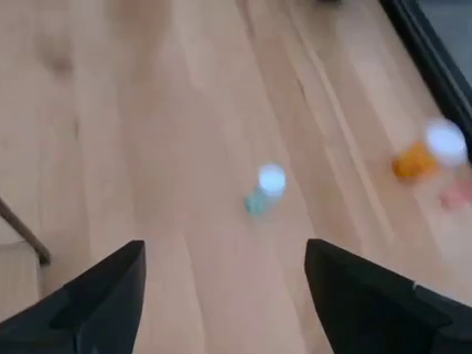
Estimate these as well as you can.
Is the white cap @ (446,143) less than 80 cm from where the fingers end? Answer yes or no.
yes

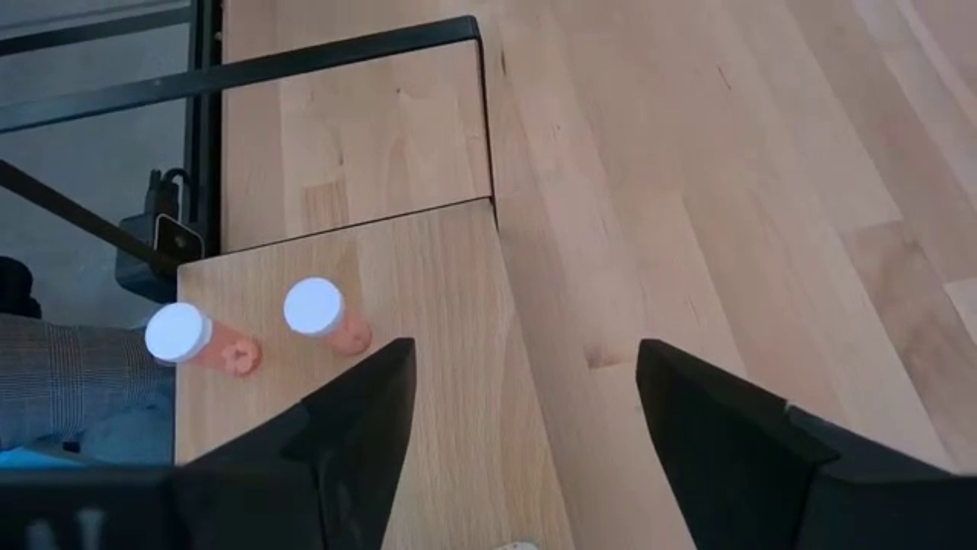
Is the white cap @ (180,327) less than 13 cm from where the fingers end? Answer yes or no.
no

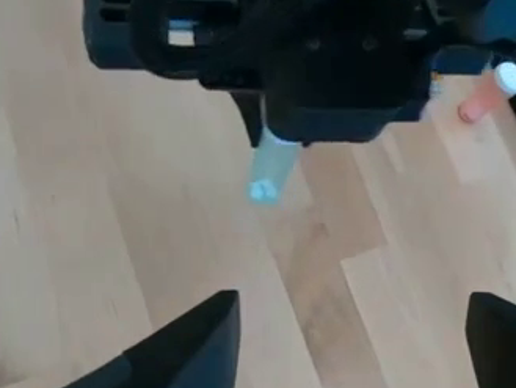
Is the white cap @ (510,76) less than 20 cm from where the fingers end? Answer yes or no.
no

